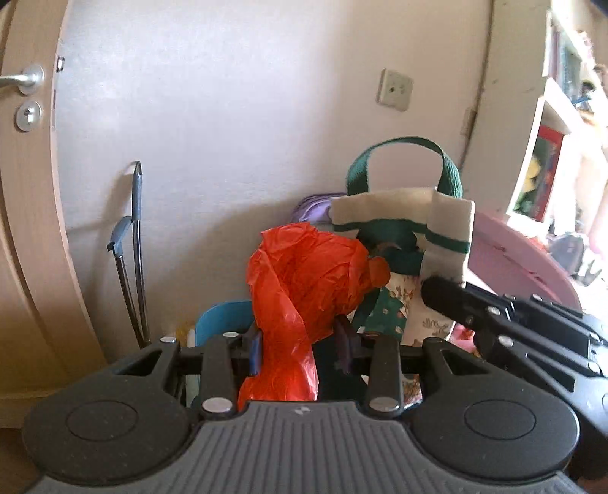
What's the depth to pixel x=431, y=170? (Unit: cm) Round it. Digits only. 69
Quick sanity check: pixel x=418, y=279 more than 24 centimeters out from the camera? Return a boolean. false
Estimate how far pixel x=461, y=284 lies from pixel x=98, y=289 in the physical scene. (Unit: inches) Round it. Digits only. 30
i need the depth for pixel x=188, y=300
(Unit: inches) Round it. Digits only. 27
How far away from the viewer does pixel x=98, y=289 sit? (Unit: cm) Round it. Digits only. 59
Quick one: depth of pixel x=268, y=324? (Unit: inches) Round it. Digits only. 5
